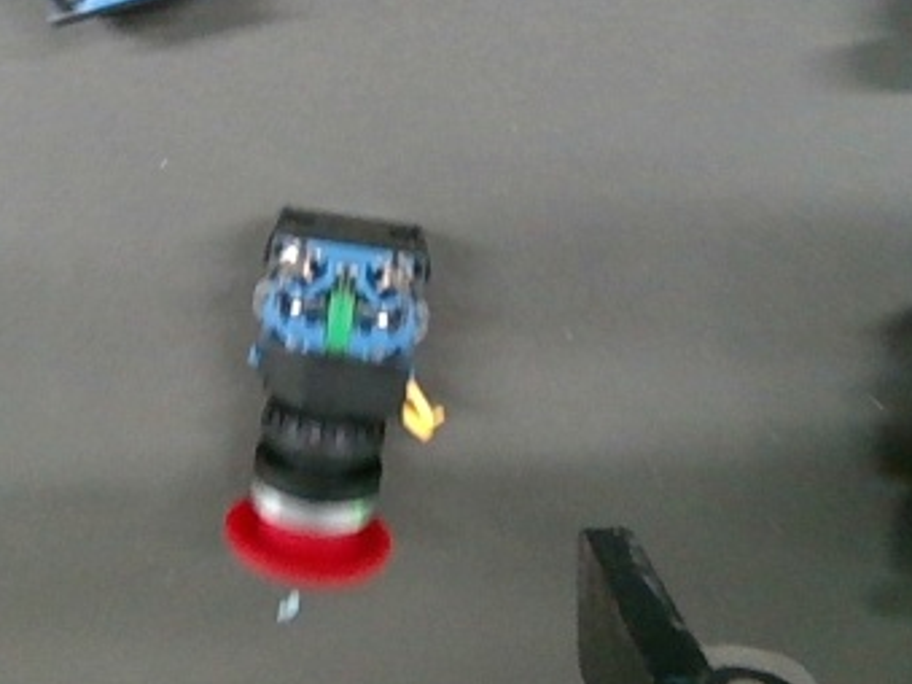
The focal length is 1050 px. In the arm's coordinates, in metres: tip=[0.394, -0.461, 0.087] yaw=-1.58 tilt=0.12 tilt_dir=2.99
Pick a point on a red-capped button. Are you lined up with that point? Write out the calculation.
Red-capped button: at (329, 410)
Where the gripper would land: (305, 445)
Error right in the picture ≈ 0.005 m
Error up in the picture ≈ 0.008 m
Picture right, in the arm's axes = (cos(yaw), sin(yaw)) = (cos(-1.58), sin(-1.58)) = (-0.009, -1.000)
Picture up, in the arm's axes = (-sin(yaw), cos(yaw)) = (1.000, -0.009)
Move = error right × picture right + error up × picture up = 0.005 × (-0.009, -1.000) + 0.008 × (1.000, -0.009) = (0.008, -0.005) m
Target = tip + move = (0.394, -0.461) + (0.008, -0.005) = (0.402, -0.466) m
Length of the move = √(0.008² + (-0.005)²) = 0.009 m
Lined up (within 0.02 m)? 0.009 < 0.02, so yes
